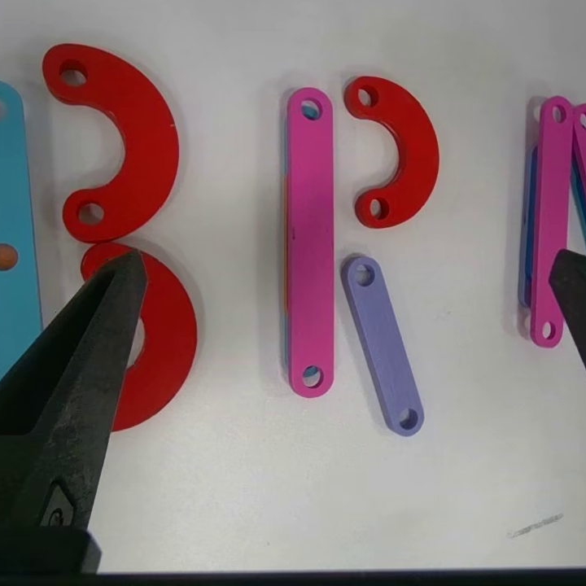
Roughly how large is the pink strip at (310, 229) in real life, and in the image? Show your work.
Actual span ≈ 13.1 cm
Edges: (310, 88), (310, 397)
Span in the image = 397 - 88 = 309 px
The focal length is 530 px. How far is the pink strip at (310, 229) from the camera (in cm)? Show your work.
Distance from the camera = focal length × actual span / span in the image = 530 × 13.1 / 309 = 22.5 cm
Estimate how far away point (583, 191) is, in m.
0.287
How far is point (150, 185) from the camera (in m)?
0.201
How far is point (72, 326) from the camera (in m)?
0.092
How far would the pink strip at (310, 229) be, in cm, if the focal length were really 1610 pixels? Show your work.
Distance from the camera = focal length × actual span / span in the image = 1610 × 13.1 / 309 = 68.3 cm
